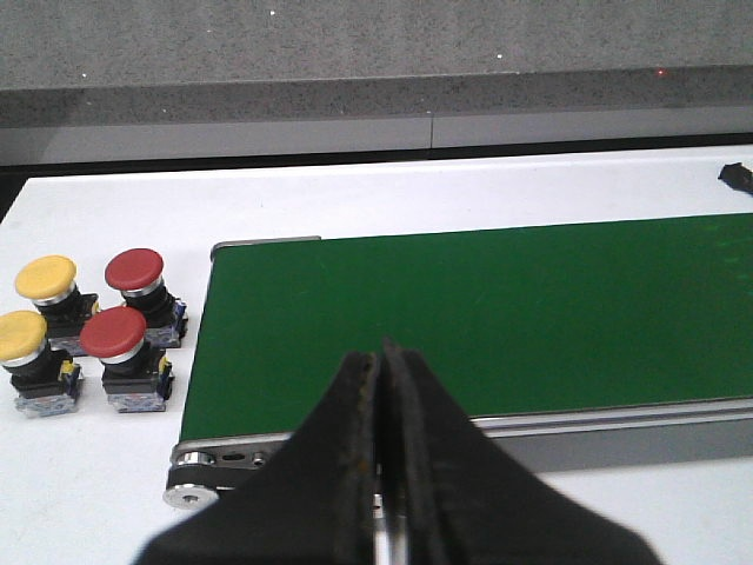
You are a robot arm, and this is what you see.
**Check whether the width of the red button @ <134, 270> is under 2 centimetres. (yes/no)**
no

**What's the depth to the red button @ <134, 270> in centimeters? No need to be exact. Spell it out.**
thirty-nine centimetres

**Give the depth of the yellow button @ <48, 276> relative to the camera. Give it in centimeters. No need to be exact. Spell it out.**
thirty-nine centimetres

